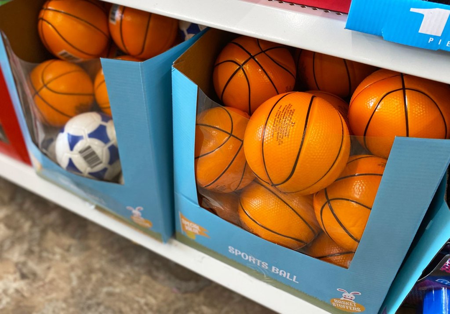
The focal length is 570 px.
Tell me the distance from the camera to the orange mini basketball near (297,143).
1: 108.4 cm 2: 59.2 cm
2: 59.2 cm
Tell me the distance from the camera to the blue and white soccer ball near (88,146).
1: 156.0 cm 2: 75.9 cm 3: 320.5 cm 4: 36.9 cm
2: 75.9 cm
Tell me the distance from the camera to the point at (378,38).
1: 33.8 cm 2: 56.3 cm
2: 56.3 cm
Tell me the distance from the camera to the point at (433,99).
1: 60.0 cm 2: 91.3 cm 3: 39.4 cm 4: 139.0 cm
1: 60.0 cm
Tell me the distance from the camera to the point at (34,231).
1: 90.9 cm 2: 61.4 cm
1: 90.9 cm
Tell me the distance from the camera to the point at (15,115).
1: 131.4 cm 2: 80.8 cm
2: 80.8 cm
